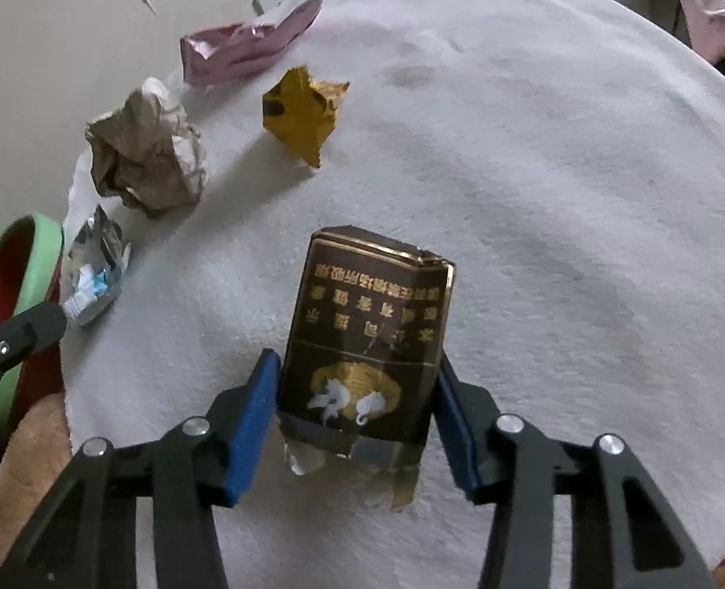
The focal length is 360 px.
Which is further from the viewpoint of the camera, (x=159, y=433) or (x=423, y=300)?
(x=159, y=433)

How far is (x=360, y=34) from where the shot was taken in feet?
0.718

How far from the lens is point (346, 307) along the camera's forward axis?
0.113m

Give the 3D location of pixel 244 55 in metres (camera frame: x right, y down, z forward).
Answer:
(-0.089, -0.179, 0.216)

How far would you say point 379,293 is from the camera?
0.374 feet

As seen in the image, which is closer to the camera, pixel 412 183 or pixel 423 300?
pixel 423 300

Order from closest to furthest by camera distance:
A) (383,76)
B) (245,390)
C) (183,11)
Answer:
(245,390), (383,76), (183,11)

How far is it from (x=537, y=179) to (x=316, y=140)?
0.109 metres

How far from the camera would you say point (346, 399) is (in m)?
0.106

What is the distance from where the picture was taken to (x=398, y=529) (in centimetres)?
11.2

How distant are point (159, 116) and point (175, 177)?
4.0 centimetres

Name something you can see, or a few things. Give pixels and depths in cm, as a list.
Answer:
- dark cigarette pack (368,344): 10.9 cm

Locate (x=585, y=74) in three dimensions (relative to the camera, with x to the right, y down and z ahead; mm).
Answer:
(137, -129, 154)

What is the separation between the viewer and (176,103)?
0.146m

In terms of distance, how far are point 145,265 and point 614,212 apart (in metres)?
0.255

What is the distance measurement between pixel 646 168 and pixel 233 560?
0.871 ft

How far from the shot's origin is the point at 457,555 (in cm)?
10.3

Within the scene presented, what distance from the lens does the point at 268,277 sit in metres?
0.164
